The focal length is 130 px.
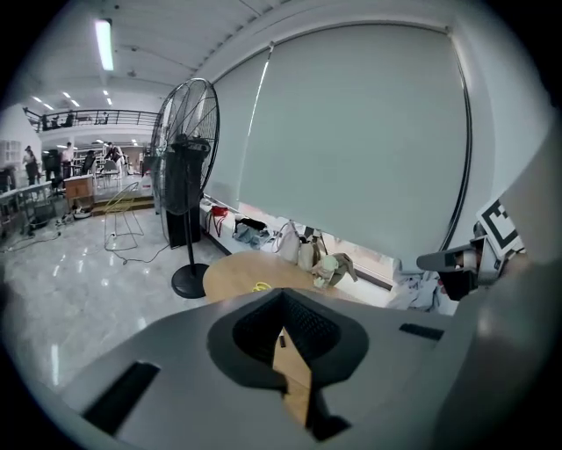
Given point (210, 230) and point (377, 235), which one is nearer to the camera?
point (377, 235)

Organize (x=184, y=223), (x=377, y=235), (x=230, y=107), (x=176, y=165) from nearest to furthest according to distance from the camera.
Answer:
(x=176, y=165) < (x=377, y=235) < (x=184, y=223) < (x=230, y=107)

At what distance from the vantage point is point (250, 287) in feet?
1.82

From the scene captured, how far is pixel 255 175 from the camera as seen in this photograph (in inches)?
46.41

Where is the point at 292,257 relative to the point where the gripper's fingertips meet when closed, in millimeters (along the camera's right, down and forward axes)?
(69, 160, 704)

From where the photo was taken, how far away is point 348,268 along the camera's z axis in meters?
0.72

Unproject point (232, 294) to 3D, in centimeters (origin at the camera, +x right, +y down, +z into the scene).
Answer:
(-20.1, 29.5, 49.6)

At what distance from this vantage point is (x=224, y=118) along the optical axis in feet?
4.54

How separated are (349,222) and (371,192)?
0.24m

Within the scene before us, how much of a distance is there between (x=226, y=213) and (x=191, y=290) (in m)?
0.93

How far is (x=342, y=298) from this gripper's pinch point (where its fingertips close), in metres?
0.63

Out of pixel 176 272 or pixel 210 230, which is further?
pixel 210 230

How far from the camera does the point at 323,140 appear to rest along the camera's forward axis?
0.79 m

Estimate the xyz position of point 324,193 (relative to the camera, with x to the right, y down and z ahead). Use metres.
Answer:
(0.298, -0.206, 0.863)

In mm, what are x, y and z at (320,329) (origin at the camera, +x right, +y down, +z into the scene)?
(24, 63, 65)

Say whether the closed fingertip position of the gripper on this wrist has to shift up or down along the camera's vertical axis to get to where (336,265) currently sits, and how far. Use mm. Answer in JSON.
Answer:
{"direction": "down", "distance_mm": 146}

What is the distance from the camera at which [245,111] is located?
115.4 centimetres

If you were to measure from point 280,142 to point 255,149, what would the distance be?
0.954ft

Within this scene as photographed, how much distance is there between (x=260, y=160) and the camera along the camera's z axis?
112.3cm

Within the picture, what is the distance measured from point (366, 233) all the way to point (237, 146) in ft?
4.84

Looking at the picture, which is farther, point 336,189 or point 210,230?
point 210,230

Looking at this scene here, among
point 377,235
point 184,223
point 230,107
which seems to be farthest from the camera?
point 230,107

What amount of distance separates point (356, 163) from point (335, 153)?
151 mm

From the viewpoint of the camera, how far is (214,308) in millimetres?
72

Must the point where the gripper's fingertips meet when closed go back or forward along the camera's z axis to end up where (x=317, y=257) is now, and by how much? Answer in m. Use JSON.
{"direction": "forward", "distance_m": 0.656}

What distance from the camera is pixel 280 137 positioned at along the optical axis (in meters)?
0.97

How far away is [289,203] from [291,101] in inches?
33.62
